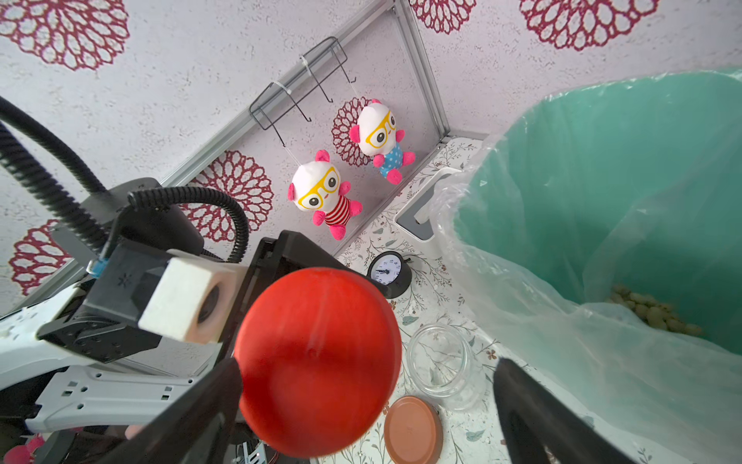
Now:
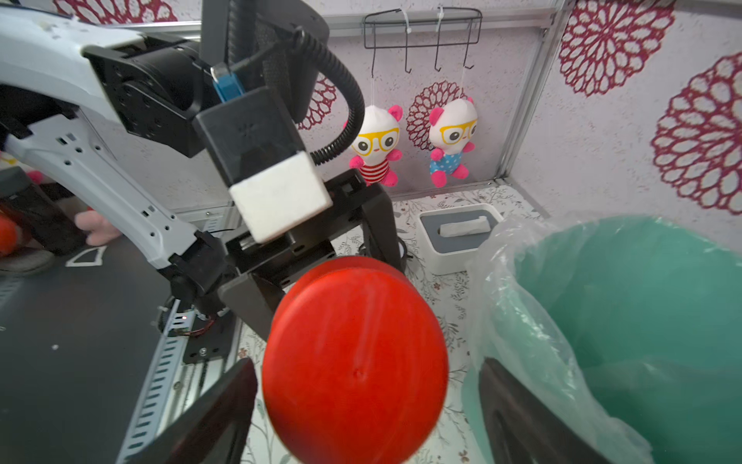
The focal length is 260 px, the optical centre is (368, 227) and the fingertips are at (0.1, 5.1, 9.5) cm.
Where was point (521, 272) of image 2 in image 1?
[466, 224]
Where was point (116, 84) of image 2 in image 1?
[73, 341]
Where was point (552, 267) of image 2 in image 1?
[496, 196]
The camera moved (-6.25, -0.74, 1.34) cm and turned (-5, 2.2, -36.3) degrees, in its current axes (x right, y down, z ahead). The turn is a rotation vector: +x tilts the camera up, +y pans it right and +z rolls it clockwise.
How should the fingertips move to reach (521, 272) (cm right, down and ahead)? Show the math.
Match in image 1: (466, 224)
Lens distortion: small
With the camera's turn undone = (466, 224) rotated by (5, -2.2, 36.3) degrees = (445, 258)
Shift in x = 445 − 521 = -76 px
Pixels from centre = 445 − 368 = 77 px
Depth = (focal length × move right − pixels from centre × move ahead) ÷ shift = (260 × (-6.25) − 77 × 1.34) ÷ (-76) = (-1625 − 103.18) ÷ (-76) = -1728.18 ÷ (-76) = 22.7 cm
Right of the camera ≈ 13.5 cm
Down from the camera ≈ 3.6 cm
Offset = (right, down, depth) − fingertips = (13.5, 3.6, 22.7) − (0.1, 5.1, 9.5) = (13.4, -1.5, 13.2) cm
If I closed now, would that point be between the fingertips? no
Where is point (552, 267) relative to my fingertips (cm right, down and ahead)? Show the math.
Match in image 1: (496, 196)
Lens distortion: small
With the camera's turn undone = (496, 196) rotated by (5, -2.2, 36.3) degrees = (485, 253)
Shift in x = 485 − 552 = -67 px
Pixels from centre = 485 − 368 = 117 px
Depth = (focal length × move right − pixels from centre × move ahead) ÷ shift = (260 × (-6.25) − 117 × 1.34) ÷ (-67) = (-1625 − 156.78) ÷ (-67) = -1781.78 ÷ (-67) = 26.6 cm
Right of the camera ≈ 18.9 cm
Down from the camera ≈ 3.9 cm
Offset = (right, down, depth) − fingertips = (18.9, 3.9, 26.6) − (0.1, 5.1, 9.5) = (18.8, -1.2, 17.1) cm
If I closed now, would that point be between the fingertips? no
